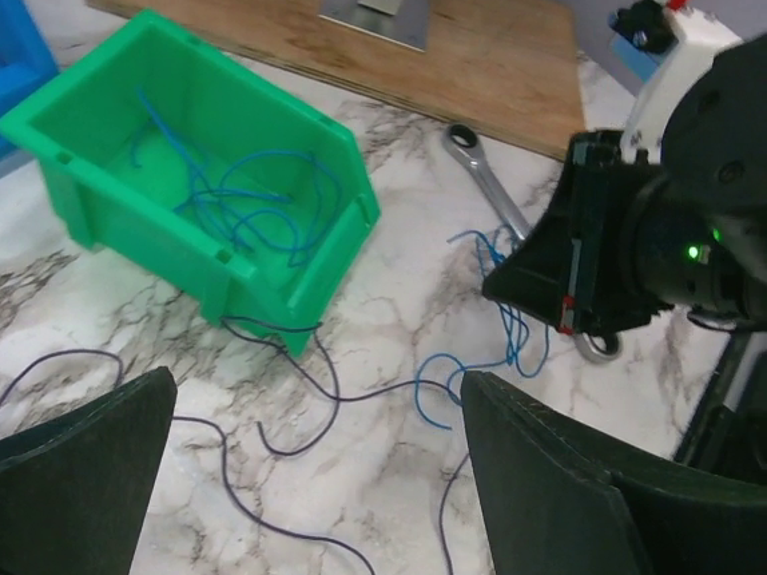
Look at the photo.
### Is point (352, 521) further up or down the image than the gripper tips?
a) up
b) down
b) down

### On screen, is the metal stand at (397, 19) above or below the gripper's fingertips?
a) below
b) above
b) above

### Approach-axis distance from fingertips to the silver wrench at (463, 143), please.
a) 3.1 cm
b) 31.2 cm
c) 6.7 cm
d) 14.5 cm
b) 31.2 cm

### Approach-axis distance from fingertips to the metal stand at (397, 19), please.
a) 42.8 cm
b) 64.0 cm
a) 42.8 cm

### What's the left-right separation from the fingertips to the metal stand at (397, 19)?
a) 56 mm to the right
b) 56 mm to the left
a) 56 mm to the right

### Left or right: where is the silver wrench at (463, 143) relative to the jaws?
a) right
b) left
a) right

